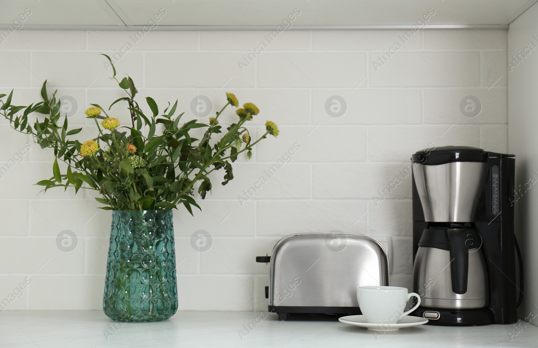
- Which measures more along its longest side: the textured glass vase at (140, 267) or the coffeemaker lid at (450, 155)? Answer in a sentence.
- The textured glass vase comes out bigger.
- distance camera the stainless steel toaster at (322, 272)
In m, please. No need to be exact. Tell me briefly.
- 1.2 m or so.
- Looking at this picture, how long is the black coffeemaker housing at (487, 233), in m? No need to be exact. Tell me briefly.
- 0.3 m, roughly.
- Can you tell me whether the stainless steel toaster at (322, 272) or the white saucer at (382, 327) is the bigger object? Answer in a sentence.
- my pick is the stainless steel toaster
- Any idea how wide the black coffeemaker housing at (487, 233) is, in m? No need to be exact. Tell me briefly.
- Somewhere near 0.2 m.
